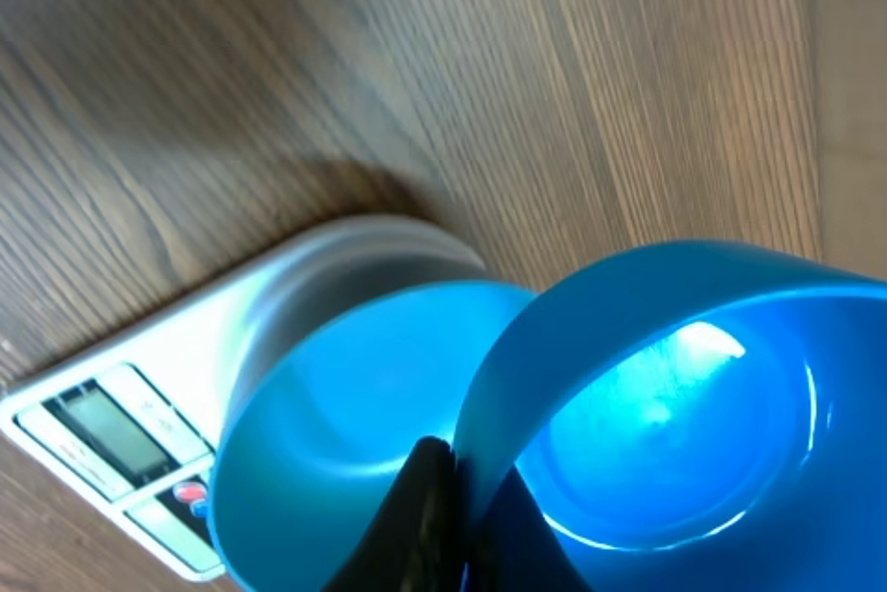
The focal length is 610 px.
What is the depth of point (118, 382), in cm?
26.0
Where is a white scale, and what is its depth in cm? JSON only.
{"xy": [116, 417], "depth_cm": 26.8}
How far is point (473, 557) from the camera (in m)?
0.067
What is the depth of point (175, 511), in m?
0.302
